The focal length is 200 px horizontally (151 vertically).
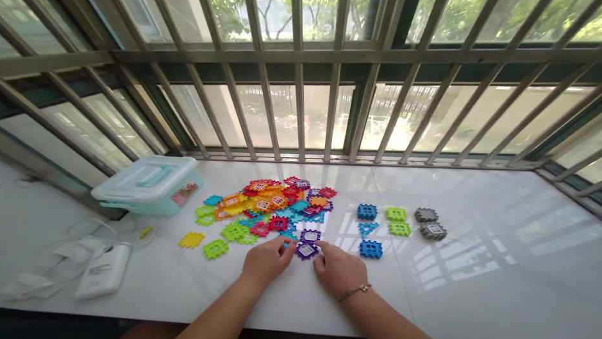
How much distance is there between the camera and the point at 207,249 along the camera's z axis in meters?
0.462

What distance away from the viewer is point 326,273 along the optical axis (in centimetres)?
35.9

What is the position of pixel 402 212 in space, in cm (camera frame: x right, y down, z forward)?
(29.8, 16.8, 55.6)

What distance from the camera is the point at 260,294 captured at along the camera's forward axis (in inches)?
12.64

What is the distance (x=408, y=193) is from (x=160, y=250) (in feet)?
3.276

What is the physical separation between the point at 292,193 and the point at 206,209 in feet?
0.883

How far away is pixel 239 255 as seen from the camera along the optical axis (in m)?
0.449

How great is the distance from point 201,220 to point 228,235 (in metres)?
0.114

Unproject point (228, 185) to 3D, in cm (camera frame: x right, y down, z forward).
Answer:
(-29.6, 9.2, 82.4)

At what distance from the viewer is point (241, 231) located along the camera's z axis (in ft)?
1.676

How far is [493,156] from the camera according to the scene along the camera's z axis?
0.744 metres

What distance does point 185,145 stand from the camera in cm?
89.8

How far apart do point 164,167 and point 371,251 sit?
2.129 feet

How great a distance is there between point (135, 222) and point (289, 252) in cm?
49.6

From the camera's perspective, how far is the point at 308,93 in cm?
595.7

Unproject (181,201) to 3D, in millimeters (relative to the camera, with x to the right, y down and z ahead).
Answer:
(-367, 131, 607)

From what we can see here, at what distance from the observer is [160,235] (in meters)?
0.519
